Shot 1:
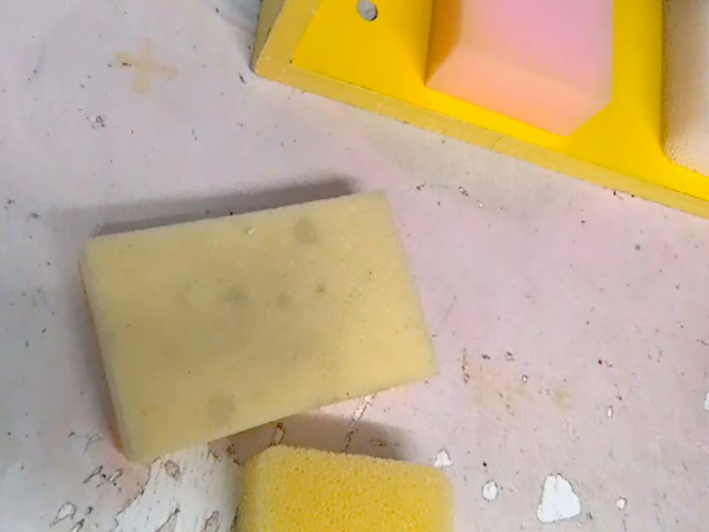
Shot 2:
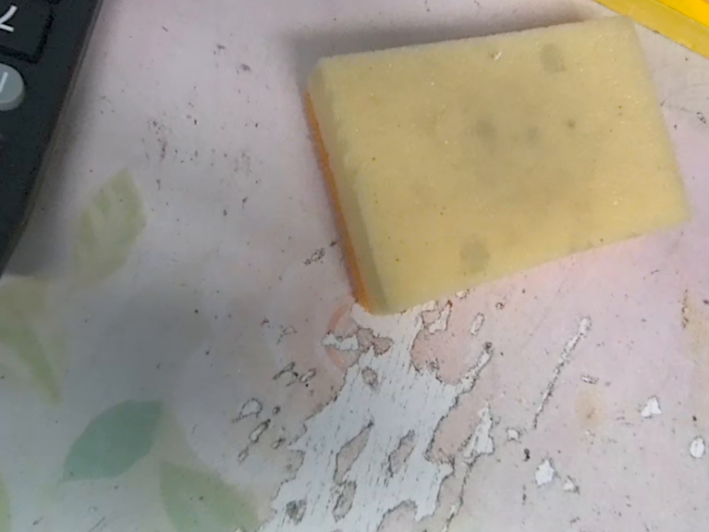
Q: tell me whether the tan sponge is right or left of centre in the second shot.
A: Right
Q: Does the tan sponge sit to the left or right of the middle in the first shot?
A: Left
